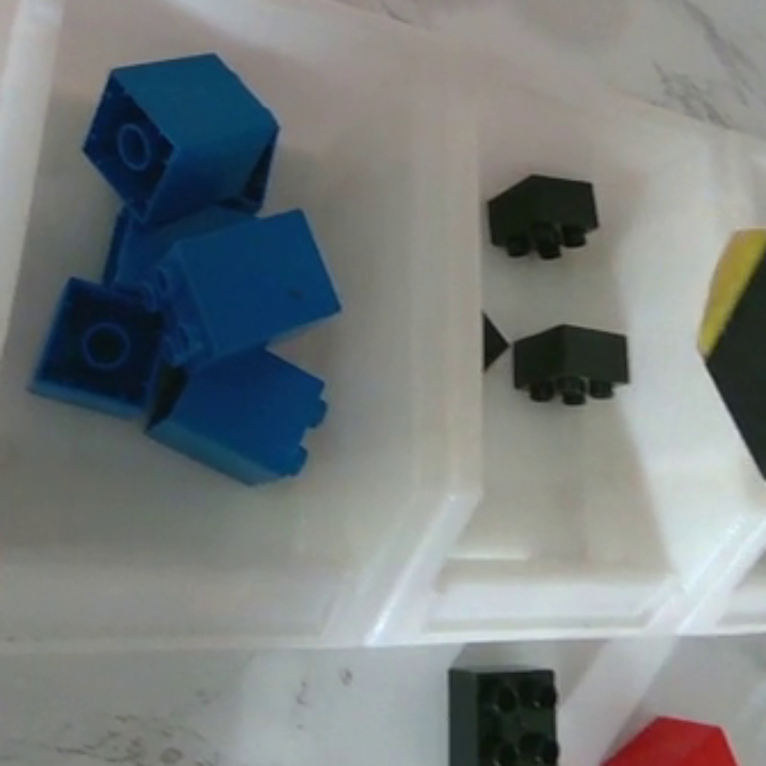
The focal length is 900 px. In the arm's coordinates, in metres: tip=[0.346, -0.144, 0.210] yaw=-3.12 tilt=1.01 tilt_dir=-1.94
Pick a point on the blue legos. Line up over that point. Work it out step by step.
Blue legos: pixel (186, 277)
Spot straight below the gripper: (105, 566)
Offset right in the picture ~ 0.006 m
Offset up in the picture ~ 0.071 m
Picture right, in the arm's axes = (cos(yaw), sin(yaw)) = (cos(-3.12), sin(-3.12)) = (-1.000, -0.022)
Picture up, in the arm's axes = (-sin(yaw), cos(yaw)) = (0.022, -1.000)
Move = offset right * picture right + offset up * picture up = 0.006 * (-1.000, -0.022) + 0.071 * (0.022, -1.000) = (-0.004, -0.071) m
Goal = tip + move = (0.346, -0.144) + (-0.004, -0.071) = (0.342, -0.215) m
Length of the move = sqrt((-0.004)**2 + (-0.071)**2) = 0.071 m
Lined up already (within 0.02 m)? 0.071 >= 0.02, so no
